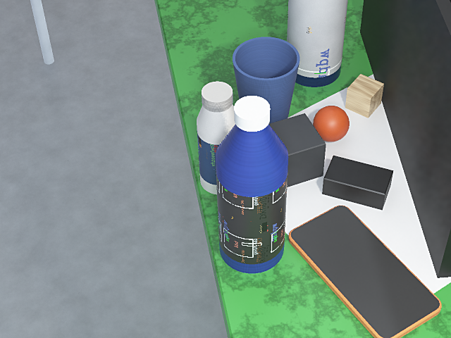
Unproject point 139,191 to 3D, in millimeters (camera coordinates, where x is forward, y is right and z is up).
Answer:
(2096, -210, -54)

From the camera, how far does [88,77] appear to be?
2.386 meters

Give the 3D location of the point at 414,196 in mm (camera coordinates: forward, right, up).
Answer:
(882, 194, -28)

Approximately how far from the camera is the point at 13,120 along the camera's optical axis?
2.275 meters

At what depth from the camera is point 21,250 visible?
197.9cm

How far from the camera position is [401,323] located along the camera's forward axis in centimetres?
78.0

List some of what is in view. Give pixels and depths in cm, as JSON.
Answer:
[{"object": "cube", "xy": [364, 96], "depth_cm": 95.6}, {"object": "phone", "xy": [364, 273], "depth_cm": 81.8}]

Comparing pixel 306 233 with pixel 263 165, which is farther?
pixel 306 233

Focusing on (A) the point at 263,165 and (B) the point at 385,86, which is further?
(B) the point at 385,86

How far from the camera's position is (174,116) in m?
2.273

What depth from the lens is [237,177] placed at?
2.417 ft

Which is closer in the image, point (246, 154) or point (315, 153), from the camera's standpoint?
point (246, 154)

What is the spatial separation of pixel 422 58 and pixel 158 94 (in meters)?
1.567

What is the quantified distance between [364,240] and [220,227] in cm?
14.6

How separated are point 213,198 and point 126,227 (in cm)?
114.7

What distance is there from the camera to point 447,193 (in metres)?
0.770

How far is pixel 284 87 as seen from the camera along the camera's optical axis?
0.901 meters

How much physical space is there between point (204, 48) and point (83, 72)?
139.0 centimetres
